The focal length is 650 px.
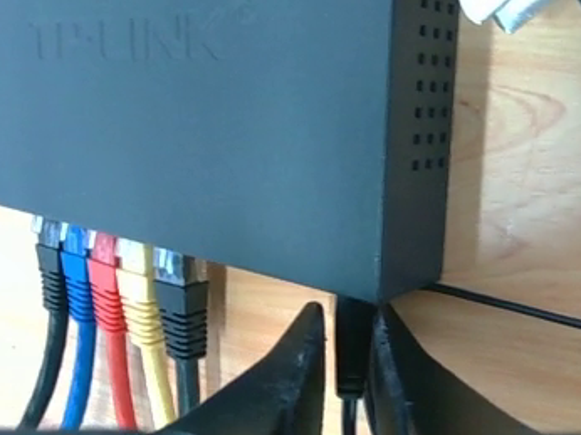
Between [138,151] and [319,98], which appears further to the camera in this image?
[138,151]

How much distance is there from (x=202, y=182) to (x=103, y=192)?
0.126 feet

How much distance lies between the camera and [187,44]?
0.143 meters

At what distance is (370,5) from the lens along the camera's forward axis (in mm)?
112

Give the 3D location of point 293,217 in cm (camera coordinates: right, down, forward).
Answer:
(0.1, 0.0, 12.9)

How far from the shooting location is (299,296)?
16.6 centimetres

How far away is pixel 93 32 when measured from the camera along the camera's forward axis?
166 mm

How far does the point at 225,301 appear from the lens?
184 millimetres

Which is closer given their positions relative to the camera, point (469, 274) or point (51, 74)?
point (469, 274)

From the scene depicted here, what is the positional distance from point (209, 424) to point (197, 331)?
3.86 inches

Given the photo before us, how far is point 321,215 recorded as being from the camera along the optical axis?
0.409 ft

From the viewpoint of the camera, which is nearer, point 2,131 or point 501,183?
point 501,183

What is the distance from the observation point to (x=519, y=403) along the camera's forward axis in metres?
0.129

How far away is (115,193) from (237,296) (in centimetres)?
4.2

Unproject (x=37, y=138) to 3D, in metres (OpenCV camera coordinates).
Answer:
(-0.070, -0.022, 0.190)

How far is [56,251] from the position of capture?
205 mm

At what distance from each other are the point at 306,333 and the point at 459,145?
49mm

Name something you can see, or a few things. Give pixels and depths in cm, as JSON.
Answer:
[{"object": "thin black power plug", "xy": [351, 335], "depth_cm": 13.5}, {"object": "switch", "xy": [193, 34], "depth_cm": 14.2}]
